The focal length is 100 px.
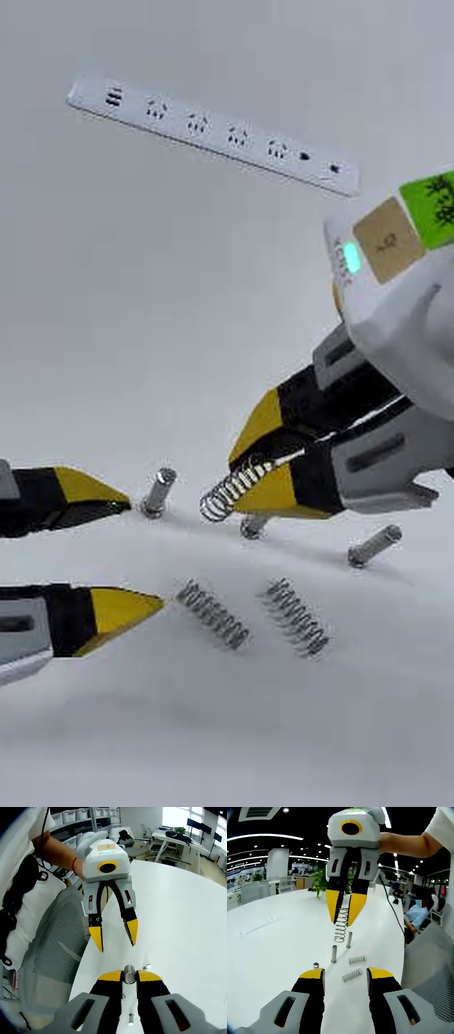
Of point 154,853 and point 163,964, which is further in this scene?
point 154,853

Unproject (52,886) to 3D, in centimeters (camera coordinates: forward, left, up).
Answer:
(23.6, 18.0, 9.8)

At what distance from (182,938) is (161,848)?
192.8 cm

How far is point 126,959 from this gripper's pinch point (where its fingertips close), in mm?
162

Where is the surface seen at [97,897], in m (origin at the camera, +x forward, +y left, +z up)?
(0.174, 0.030, 0.040)

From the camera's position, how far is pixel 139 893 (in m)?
0.404

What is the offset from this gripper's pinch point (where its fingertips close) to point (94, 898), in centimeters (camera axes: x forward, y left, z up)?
(5.2, 5.9, 10.5)

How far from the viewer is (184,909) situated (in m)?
0.325

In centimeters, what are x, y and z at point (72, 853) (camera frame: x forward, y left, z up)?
(20.7, 11.6, 17.6)

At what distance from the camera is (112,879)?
0.170m

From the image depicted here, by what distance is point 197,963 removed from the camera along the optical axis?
0.214m

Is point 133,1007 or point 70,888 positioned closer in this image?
point 133,1007

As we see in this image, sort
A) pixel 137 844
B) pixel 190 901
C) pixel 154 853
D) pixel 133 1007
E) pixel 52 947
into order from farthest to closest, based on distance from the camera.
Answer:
1. pixel 137 844
2. pixel 154 853
3. pixel 190 901
4. pixel 52 947
5. pixel 133 1007

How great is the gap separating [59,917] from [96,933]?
7.29 inches

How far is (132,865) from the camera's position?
1.794 feet

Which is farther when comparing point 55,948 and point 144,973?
point 55,948

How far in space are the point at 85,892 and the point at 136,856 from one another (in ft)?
5.622

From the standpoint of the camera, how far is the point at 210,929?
10.06 inches

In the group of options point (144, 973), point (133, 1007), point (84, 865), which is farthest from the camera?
point (133, 1007)

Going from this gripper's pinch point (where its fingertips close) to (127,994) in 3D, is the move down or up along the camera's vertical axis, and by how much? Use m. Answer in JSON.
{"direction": "down", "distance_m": 0.139}

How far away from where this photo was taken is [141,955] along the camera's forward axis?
274mm

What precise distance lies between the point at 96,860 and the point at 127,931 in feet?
0.418

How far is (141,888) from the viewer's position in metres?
0.422

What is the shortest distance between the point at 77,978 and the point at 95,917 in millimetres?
227

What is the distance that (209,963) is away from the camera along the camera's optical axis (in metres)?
0.195

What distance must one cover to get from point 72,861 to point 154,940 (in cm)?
33.1

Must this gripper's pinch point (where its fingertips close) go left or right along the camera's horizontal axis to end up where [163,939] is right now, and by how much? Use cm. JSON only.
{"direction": "right", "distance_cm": 13.3}
